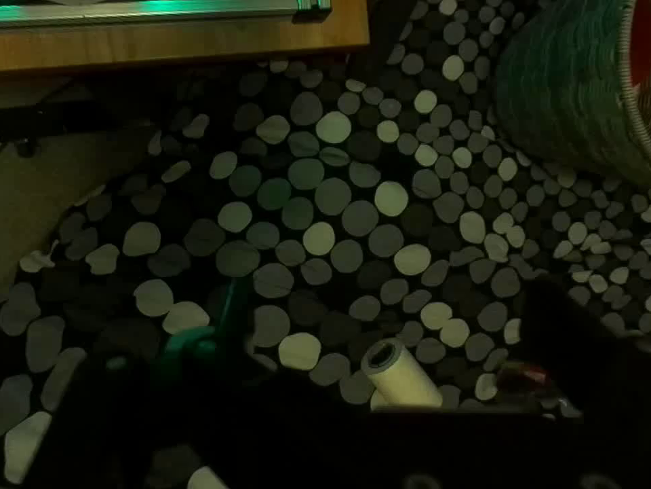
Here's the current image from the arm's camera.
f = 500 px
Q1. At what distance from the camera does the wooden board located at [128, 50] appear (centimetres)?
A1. Looks like 51.8 cm.

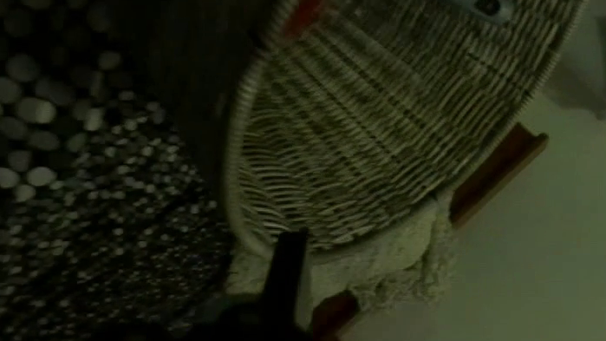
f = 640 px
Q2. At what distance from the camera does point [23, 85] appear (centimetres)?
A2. Looks like 50.9 cm.

